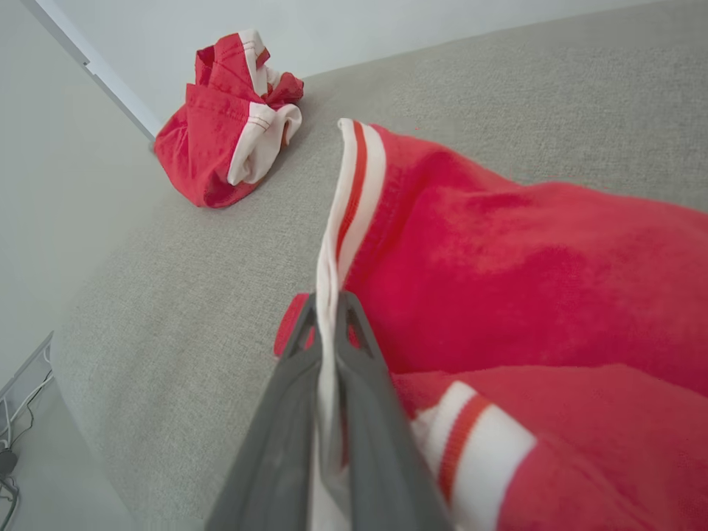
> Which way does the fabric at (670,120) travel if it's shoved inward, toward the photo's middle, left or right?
left
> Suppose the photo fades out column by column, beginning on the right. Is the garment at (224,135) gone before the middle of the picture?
no
